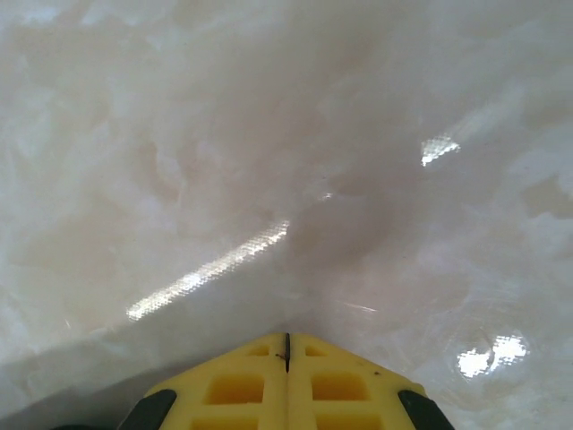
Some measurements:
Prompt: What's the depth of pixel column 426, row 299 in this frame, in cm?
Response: About 11 centimetres.

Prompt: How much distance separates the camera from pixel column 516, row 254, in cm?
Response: About 10 centimetres.

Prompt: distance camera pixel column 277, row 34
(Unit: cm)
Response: About 10 centimetres.

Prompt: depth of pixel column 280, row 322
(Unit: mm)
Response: About 120 millimetres.

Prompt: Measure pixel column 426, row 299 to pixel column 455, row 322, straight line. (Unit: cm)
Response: About 1 centimetre.

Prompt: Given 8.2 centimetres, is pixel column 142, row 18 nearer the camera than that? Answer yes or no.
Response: No.

